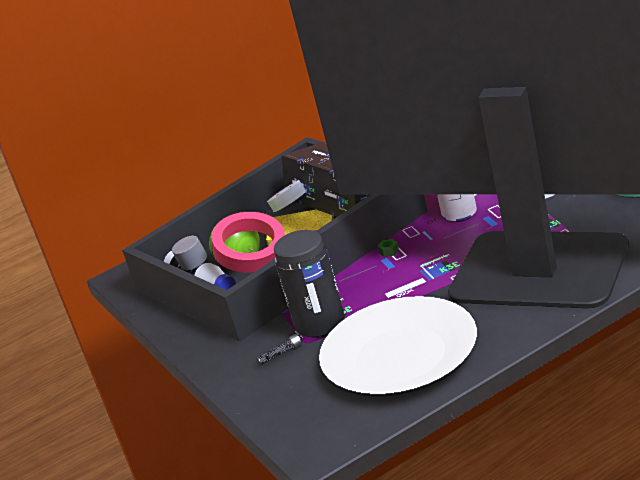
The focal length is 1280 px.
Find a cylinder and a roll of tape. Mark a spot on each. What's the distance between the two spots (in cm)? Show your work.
Cylinder: at (189, 253), depth ≈ 185.6 cm
Roll of tape: at (286, 196), depth ≈ 192.8 cm
Difference in the image plane ≈ 16.3 cm
Depth difference = 192.8 - 185.6 = 7.2 cm
Distance = √(difference in the image plane² + depth difference²) = √(16.3² + 7.2²) = 17.8 cm
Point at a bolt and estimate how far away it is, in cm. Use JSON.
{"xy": [280, 349], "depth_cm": 170.2}
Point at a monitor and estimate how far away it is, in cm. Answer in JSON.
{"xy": [487, 124], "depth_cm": 160.7}
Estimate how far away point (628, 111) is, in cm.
155.0
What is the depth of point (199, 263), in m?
1.867
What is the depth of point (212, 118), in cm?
225.0
